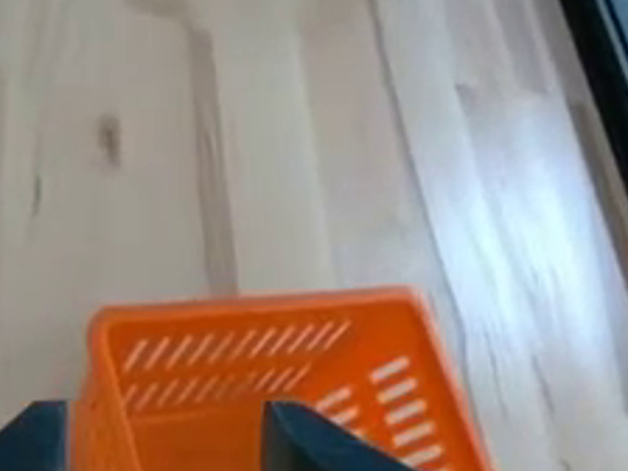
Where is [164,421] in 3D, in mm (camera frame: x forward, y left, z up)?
(280, 46, -58)

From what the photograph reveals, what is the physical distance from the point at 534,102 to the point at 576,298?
112mm

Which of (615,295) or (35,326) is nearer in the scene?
(35,326)

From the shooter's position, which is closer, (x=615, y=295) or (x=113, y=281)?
(x=113, y=281)

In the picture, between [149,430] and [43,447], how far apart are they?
7.67 inches

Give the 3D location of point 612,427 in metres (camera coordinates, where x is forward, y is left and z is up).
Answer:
(0.400, -0.117, -0.078)

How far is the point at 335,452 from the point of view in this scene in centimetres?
9.4

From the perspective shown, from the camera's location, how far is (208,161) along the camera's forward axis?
35.1 centimetres

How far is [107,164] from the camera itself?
32.3 cm

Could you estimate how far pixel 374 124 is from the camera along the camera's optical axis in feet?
1.367

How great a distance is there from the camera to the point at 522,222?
0.439 metres

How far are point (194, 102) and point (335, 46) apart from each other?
3.63 inches

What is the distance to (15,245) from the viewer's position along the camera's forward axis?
11.19 inches

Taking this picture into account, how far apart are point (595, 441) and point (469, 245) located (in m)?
0.092

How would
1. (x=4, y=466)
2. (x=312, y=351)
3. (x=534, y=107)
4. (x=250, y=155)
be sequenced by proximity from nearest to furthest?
(x=4, y=466) < (x=312, y=351) < (x=250, y=155) < (x=534, y=107)

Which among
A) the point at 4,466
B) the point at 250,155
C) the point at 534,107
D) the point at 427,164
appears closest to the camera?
the point at 4,466

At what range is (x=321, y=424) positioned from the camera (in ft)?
0.338

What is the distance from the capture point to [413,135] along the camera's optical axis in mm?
427

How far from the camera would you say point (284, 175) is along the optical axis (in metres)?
0.370

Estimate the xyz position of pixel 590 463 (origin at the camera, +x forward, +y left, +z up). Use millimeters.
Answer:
(382, -104, -89)

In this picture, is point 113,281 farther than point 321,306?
Yes

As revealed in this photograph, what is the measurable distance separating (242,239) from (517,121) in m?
0.190

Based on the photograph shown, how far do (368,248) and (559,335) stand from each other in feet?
0.310
